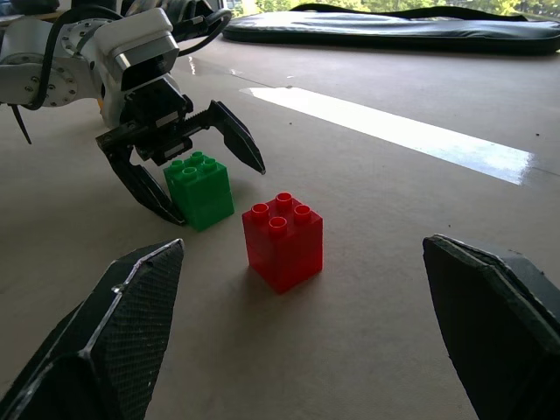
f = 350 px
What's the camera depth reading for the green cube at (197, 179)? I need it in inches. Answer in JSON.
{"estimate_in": 8.5}
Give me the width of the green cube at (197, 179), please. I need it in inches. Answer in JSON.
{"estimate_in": 1.7}
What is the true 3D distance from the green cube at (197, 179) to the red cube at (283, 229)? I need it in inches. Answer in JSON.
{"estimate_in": 3.1}
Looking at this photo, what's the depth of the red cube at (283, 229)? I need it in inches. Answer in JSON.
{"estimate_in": 6.5}
